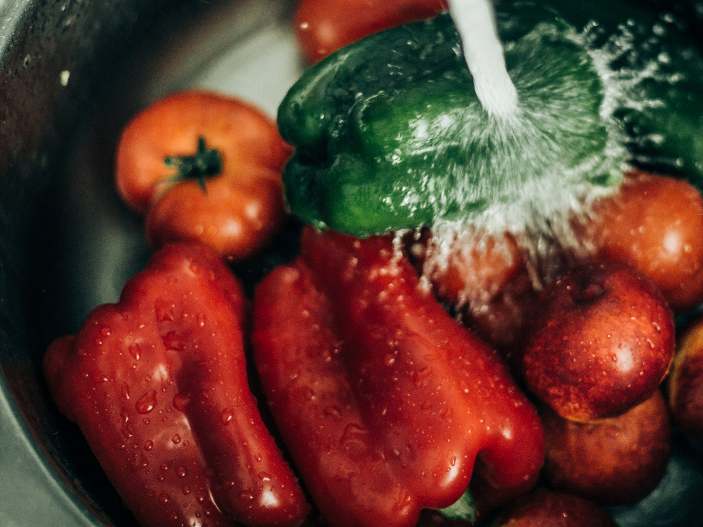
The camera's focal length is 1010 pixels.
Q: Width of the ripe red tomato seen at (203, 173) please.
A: Approximately 7.3 centimetres
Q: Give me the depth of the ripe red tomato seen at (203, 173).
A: Approximately 40.8 centimetres
